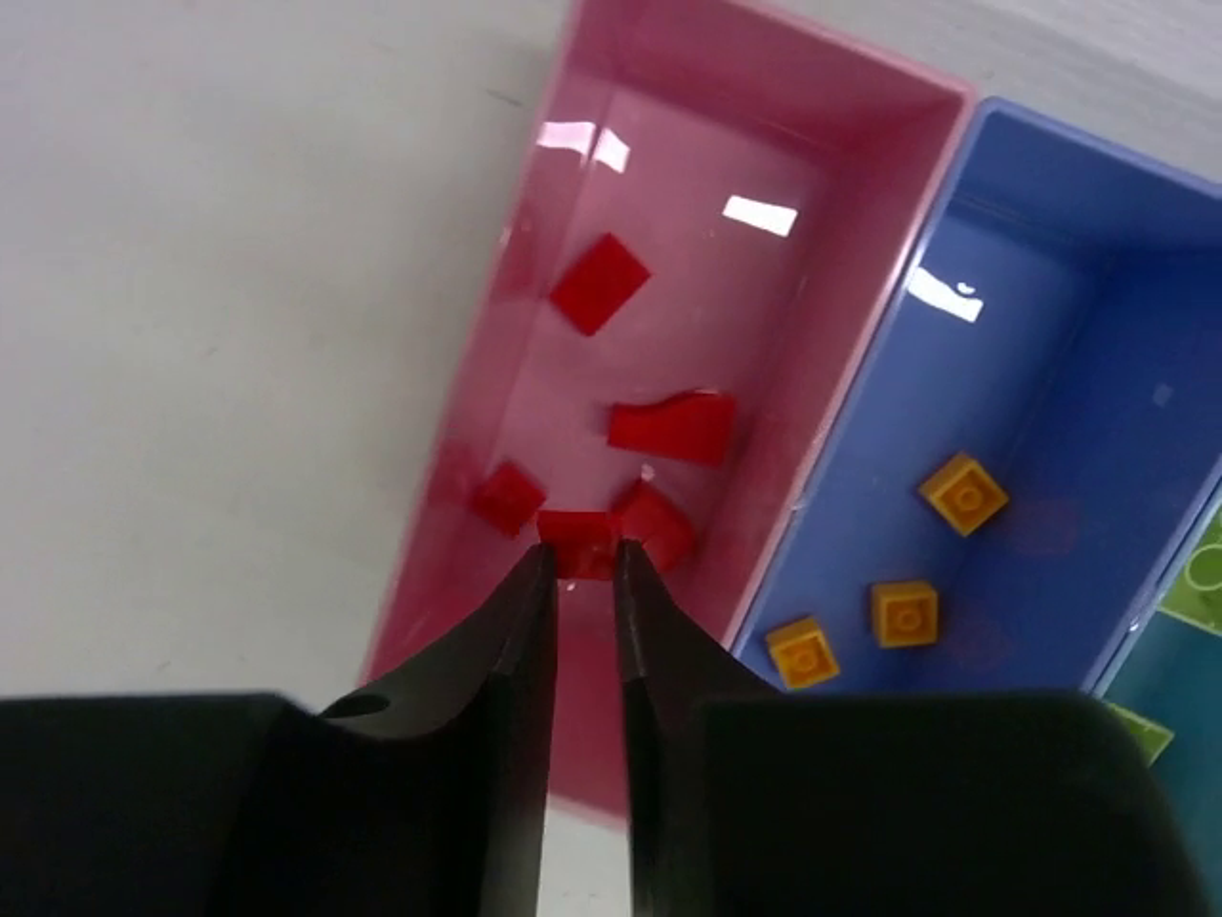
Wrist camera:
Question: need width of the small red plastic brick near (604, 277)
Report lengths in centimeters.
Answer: Approximately 1.7 cm.

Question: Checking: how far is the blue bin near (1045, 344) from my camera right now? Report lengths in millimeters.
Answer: Approximately 209 mm.

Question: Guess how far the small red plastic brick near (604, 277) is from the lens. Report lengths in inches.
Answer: Approximately 8.2 in.

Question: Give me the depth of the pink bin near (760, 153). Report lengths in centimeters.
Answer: Approximately 20.2 cm.

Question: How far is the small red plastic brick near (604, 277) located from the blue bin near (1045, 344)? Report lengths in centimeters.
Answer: Approximately 12.4 cm.

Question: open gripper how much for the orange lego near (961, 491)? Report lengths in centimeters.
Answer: Approximately 1.9 cm.

